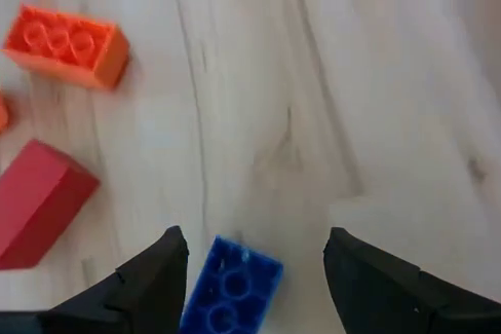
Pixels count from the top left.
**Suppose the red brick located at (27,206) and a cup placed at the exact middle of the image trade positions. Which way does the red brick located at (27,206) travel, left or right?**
Right.

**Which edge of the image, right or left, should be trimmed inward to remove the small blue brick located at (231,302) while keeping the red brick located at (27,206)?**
Right.

